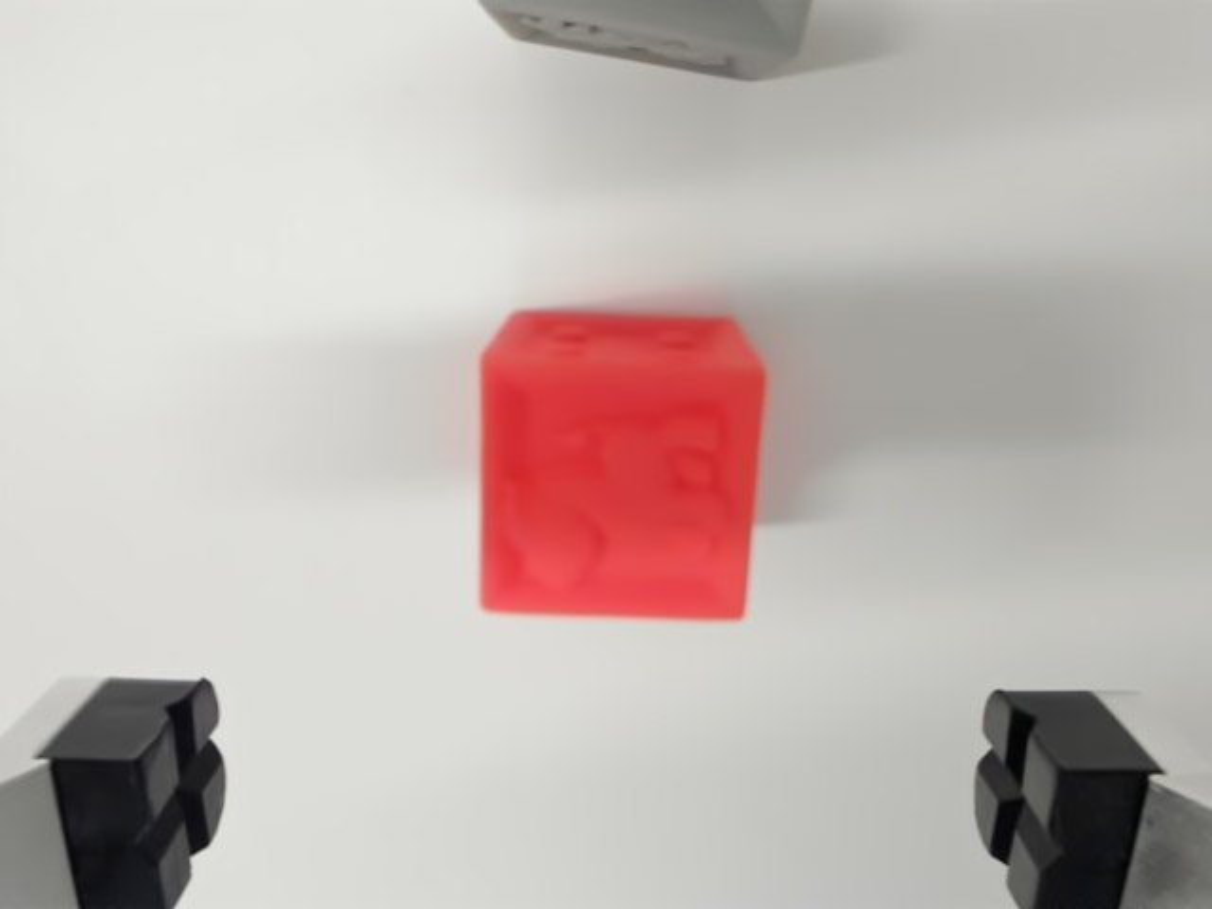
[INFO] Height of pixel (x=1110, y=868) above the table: 16cm
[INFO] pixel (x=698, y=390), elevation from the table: 5cm
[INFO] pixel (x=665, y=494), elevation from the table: 5cm
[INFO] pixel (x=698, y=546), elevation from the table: 5cm
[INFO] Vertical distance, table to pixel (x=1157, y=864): 16cm
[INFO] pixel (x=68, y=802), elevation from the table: 16cm
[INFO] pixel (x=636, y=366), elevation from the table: 5cm
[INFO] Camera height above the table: 23cm
